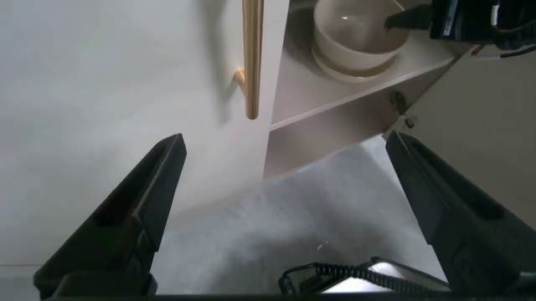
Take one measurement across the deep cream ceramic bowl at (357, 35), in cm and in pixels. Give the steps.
Actual size ≈ 14.4 cm
Edge pixels: (314, 35), (408, 35)
Size in the image = 408 - 314 = 94 px
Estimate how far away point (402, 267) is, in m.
0.52
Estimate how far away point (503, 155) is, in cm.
50.1
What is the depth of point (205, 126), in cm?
28.0
